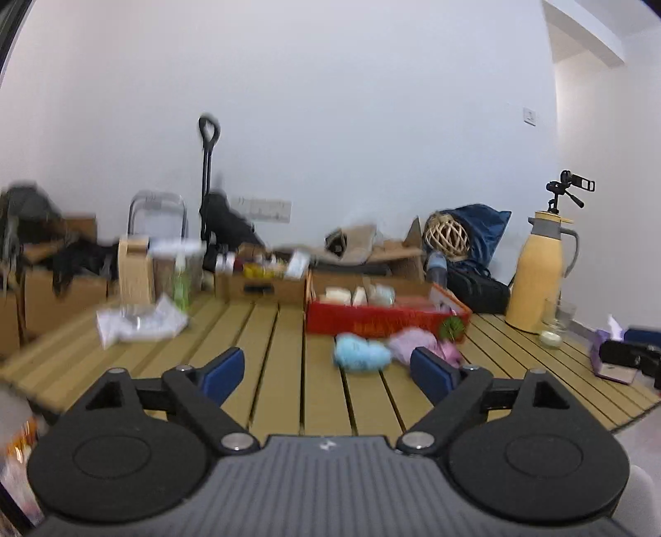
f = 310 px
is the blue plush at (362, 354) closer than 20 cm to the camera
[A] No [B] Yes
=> [A]
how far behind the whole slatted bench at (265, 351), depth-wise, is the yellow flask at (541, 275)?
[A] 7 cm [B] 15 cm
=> [B]
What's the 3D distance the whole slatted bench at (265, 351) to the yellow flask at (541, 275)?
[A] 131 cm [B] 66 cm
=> [B]
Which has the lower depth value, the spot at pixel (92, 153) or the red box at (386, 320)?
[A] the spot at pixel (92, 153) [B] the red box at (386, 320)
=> [B]
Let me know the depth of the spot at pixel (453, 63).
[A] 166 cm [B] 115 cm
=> [B]
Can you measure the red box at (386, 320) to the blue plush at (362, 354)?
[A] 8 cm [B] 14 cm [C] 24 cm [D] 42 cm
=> [B]
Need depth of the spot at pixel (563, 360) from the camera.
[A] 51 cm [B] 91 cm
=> [A]
